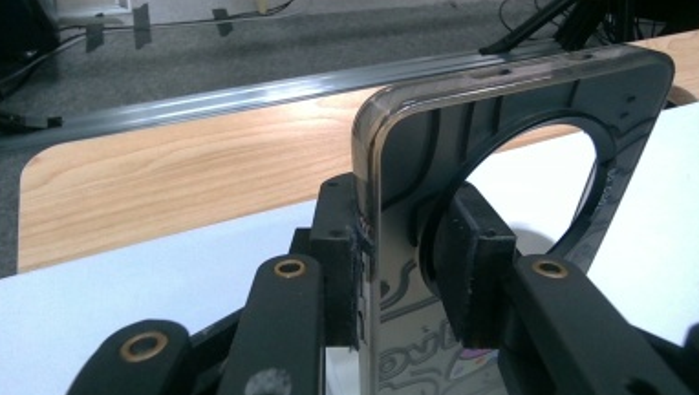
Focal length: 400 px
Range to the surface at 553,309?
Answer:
About 2.4 in.
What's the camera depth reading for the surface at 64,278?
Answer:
Approximately 8.4 in.
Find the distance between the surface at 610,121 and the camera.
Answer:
About 3.8 in from the camera.
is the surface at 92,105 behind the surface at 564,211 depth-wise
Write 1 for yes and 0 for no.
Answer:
1
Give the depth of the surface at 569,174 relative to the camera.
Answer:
It's about 11.4 in away.
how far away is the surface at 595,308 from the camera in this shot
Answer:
It's 2.5 in away.
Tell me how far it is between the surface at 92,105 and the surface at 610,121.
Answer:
Somewhere around 52.8 in.
